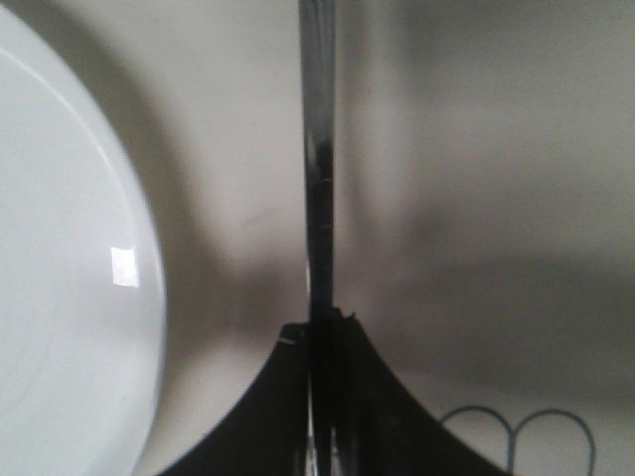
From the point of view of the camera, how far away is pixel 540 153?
0.132m

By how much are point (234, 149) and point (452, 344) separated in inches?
3.29

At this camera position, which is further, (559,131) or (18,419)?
(18,419)

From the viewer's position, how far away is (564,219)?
0.134m

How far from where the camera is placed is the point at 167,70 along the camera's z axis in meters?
0.138

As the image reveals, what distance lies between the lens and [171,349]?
14.8 cm

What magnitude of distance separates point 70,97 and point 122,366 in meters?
0.079

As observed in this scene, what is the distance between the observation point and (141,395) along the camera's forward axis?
146mm

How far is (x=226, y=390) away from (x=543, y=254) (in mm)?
99

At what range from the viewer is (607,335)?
13.7cm

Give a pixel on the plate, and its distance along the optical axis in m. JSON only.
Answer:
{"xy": [60, 278], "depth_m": 0.146}

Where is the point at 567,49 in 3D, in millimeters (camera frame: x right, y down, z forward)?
(66, -46, 129)

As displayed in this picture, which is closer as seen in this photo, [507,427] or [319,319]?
[319,319]

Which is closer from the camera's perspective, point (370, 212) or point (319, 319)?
point (319, 319)

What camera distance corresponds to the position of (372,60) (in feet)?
0.436

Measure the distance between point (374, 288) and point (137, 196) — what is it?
7.3 cm

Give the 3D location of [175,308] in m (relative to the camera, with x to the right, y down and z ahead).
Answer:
(-0.042, 0.025, 0.146)

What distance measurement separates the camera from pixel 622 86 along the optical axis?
129mm
